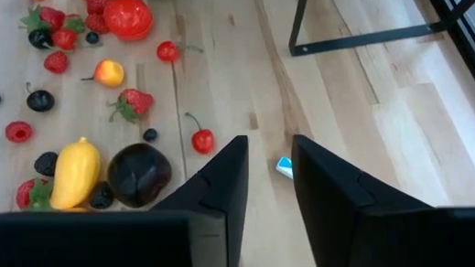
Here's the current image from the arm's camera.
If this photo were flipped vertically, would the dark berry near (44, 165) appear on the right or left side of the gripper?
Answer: left
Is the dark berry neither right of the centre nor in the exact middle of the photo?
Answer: yes
